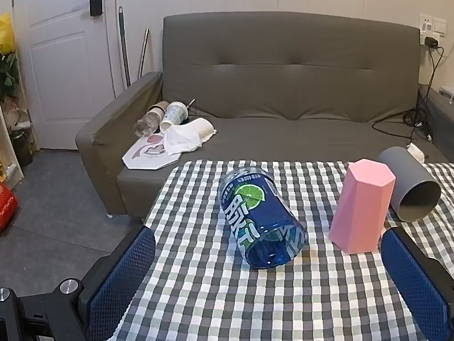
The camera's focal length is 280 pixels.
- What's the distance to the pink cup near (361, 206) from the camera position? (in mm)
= 266
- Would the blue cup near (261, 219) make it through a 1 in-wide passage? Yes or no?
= No.
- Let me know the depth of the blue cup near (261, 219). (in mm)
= 256
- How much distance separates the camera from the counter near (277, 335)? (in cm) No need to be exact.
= 20
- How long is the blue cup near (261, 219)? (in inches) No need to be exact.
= 5
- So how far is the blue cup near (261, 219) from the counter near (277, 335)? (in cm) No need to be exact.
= 11
